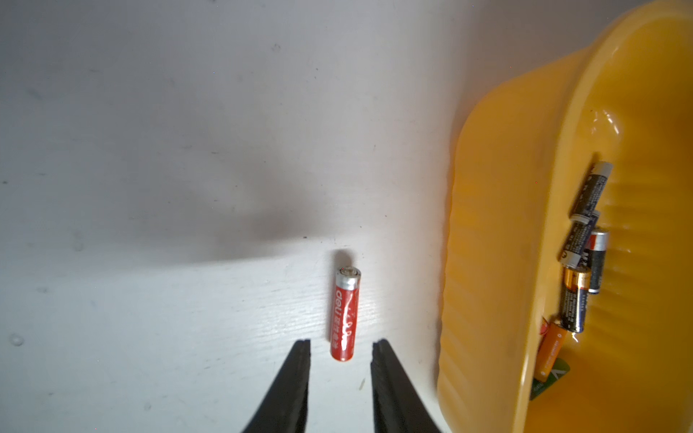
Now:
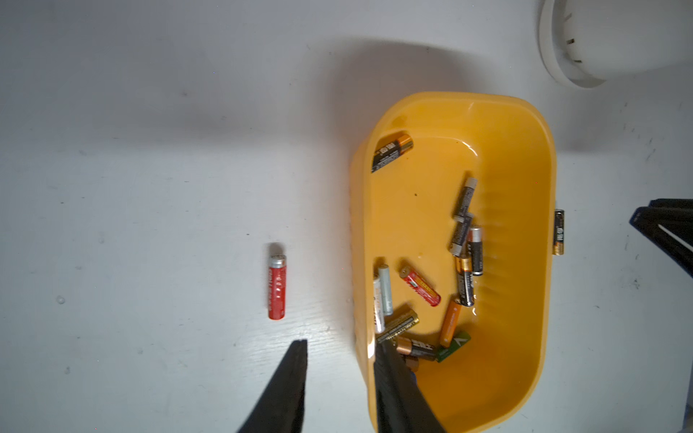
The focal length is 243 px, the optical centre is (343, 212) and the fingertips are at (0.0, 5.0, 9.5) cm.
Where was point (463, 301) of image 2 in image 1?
[569, 325]
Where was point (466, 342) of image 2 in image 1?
[564, 375]
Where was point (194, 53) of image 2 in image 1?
out of view
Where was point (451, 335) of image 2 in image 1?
[550, 367]
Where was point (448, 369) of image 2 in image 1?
[542, 409]
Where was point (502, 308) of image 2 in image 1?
[623, 337]
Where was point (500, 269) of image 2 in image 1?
[624, 287]
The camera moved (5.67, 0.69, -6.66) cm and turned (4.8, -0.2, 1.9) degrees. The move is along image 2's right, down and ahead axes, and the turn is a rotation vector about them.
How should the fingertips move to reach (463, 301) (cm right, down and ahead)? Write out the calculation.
Same point in image 1: (569, 325)
Lens distortion: small
Corrected for the turn = (569, 325) rotated by (-4.8, 0.2, -1.9) degrees = (585, 343)
Disparity in x = 585 - 463 = 122 px
Pixels from centre = 585 - 343 = 242 px
Depth = (focal length * move right - pixels from centre * move ahead) / disparity = (243 * 5.67 - 242 * (-6.66)) / 122 = (1377.81 - (-1611.72)) / 122 = 2989.53 / 122 = 24.5 cm
Right of the camera: about 12.1 cm
Down from the camera: about 8.4 cm
From the fingertips = (right, down, depth) - fingertips = (12.1, 8.4, 24.5) - (0.0, 5.0, 9.5) = (12.1, 3.4, 15.0) cm
Between the fingers? no
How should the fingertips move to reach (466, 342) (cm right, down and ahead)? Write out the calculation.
Same point in image 1: (564, 375)
Lens distortion: small
Corrected for the turn = (564, 375) rotated by (-4.8, 0.2, -1.9) degrees = (585, 399)
Disparity in x = 585 - 466 = 119 px
Pixels from centre = 585 - 343 = 242 px
Depth = (focal length * move right - pixels from centre * move ahead) / disparity = (243 * 5.67 - 242 * (-6.66)) / 119 = (1377.81 - (-1611.72)) / 119 = 2989.53 / 119 = 25.1 cm
Right of the camera: about 12.8 cm
Down from the camera: about 12.6 cm
From the fingertips = (right, down, depth) - fingertips = (12.8, 12.6, 25.1) - (0.0, 5.0, 9.5) = (12.8, 7.6, 15.6) cm
Between the fingers? no
